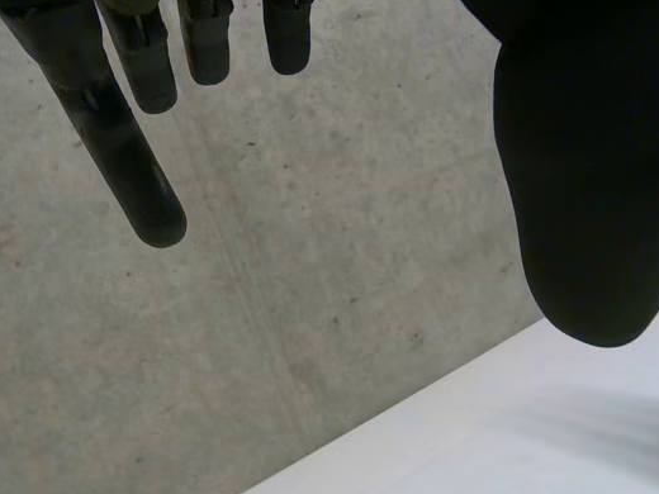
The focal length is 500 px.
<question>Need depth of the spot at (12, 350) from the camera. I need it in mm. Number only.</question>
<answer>544</answer>
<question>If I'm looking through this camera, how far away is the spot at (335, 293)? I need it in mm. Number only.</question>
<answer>713</answer>
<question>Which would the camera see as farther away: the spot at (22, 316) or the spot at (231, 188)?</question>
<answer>spot at (231, 188)</answer>
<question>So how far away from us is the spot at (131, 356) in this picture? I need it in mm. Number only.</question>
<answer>595</answer>
